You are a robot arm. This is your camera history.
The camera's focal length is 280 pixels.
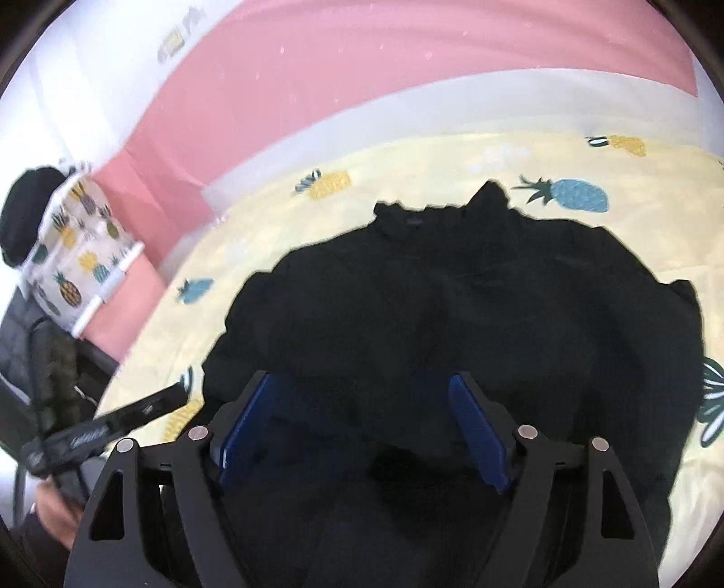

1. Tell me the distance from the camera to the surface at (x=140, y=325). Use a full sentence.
The camera is separated from the surface at (x=140, y=325) by 68.5cm.
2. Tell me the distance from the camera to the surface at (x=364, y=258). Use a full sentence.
The scene depth at the surface at (x=364, y=258) is 33.4cm.
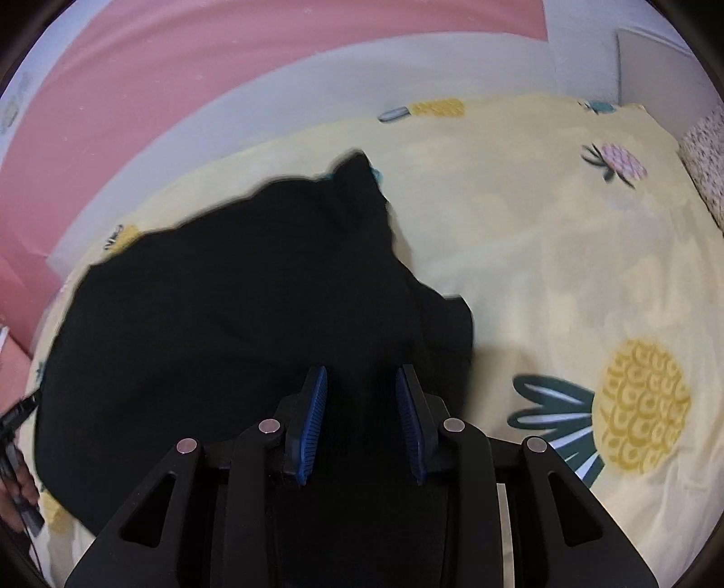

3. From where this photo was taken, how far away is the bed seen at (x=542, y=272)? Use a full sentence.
Measured from the camera, the bed seen at (x=542, y=272) is 19.0cm away.
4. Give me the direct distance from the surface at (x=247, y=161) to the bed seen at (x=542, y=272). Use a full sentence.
The distance from the surface at (x=247, y=161) to the bed seen at (x=542, y=272) is 50.5cm.
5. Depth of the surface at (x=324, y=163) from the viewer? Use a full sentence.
Along the camera's viewing axis, the surface at (x=324, y=163) is 38.1cm out.
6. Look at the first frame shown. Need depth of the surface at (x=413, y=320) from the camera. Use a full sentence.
The range from the camera to the surface at (x=413, y=320) is 25.3cm.
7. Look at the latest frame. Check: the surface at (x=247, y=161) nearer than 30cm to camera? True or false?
false
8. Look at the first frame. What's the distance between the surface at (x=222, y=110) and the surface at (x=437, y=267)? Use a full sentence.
The actual distance between the surface at (x=222, y=110) and the surface at (x=437, y=267) is close to 78.1cm.
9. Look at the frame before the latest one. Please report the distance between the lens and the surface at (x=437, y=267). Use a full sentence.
Measured from the camera, the surface at (x=437, y=267) is 28.2cm away.
